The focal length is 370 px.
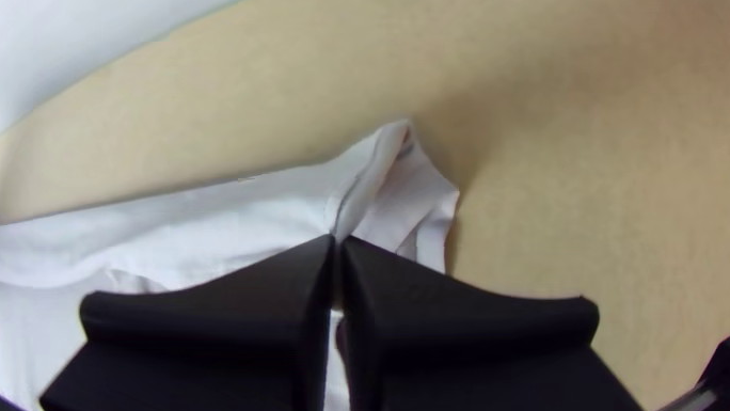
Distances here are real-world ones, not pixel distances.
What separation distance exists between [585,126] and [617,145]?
23mm

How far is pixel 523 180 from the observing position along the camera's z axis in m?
0.179

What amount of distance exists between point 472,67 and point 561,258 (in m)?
0.118

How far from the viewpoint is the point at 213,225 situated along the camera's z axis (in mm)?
205

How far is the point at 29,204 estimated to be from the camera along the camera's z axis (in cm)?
28.9

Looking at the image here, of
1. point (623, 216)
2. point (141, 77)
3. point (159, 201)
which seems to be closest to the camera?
point (623, 216)

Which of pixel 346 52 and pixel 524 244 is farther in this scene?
pixel 346 52

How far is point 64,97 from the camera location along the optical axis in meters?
0.307

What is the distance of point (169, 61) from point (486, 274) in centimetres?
28.9

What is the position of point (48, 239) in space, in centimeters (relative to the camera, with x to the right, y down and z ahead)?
(-29.4, 4.7, 25.0)

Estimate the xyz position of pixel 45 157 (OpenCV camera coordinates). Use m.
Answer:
(-0.359, -0.038, 0.295)

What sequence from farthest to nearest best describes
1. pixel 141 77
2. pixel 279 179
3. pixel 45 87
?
pixel 45 87 > pixel 141 77 > pixel 279 179

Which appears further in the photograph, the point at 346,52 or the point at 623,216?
the point at 346,52

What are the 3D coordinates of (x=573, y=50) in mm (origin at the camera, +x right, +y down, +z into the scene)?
(129, -88, 182)

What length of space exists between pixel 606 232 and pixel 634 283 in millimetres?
34

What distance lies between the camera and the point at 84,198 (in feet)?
0.851

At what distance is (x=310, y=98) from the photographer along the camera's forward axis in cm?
21.9

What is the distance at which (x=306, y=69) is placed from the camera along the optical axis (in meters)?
0.224

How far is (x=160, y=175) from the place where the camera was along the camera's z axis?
0.239 metres

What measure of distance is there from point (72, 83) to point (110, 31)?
0.123m

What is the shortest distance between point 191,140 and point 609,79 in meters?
0.279

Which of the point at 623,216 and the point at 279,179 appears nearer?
the point at 623,216

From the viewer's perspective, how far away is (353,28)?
0.222m
